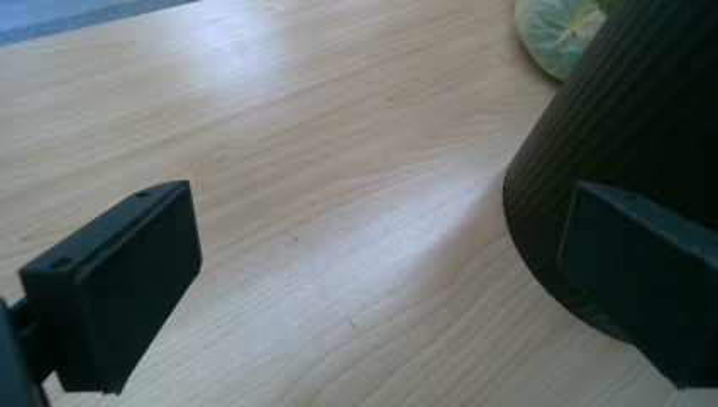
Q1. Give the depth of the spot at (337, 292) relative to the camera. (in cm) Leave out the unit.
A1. 24.7

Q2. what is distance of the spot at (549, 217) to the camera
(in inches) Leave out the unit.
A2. 9.5

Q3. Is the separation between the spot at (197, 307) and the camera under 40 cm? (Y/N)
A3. Y

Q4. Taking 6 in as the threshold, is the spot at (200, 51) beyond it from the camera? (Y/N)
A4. Y

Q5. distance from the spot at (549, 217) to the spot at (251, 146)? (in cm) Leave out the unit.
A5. 22.8

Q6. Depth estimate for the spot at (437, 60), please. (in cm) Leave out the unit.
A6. 38.2

